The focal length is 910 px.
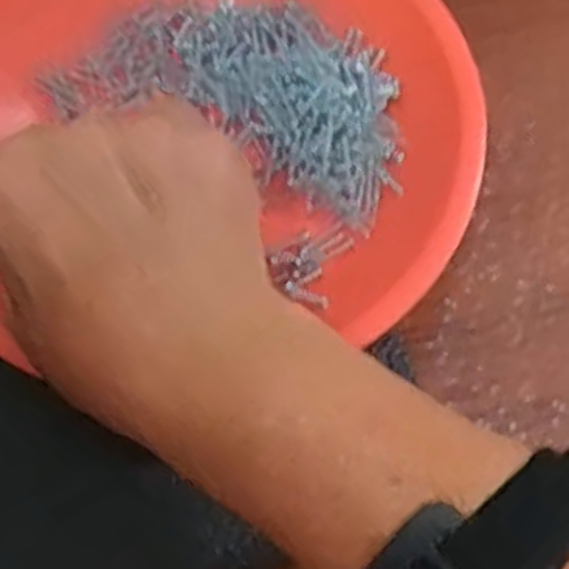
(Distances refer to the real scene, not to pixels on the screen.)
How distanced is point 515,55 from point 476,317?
11.8cm

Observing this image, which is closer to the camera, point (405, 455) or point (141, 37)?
point (405, 455)

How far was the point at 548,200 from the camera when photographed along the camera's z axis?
341 millimetres

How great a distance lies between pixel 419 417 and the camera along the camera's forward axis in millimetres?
206

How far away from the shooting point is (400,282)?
0.293 m

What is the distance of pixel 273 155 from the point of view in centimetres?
33.3

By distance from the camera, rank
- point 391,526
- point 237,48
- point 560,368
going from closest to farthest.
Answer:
point 391,526 < point 560,368 < point 237,48

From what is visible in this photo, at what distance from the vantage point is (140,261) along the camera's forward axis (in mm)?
234

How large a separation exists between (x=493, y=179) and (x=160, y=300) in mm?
163

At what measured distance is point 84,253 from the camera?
23.5 cm

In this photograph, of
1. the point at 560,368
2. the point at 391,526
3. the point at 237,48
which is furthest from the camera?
the point at 237,48

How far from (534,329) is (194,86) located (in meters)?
0.156

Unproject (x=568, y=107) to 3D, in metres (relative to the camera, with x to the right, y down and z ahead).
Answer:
(0.113, -0.071, 0.357)

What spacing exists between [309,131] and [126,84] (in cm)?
7.5

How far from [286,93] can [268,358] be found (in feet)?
0.495

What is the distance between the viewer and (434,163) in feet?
1.053

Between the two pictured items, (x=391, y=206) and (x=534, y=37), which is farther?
(x=534, y=37)

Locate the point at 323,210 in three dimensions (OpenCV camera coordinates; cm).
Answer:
(1.4, -2.7, 32.8)

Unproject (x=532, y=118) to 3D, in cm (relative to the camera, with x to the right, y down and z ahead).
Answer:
(9.8, -6.5, 35.3)

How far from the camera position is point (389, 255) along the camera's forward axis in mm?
310

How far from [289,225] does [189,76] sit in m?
0.072

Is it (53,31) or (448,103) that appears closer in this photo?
(448,103)

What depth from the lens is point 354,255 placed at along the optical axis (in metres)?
0.321
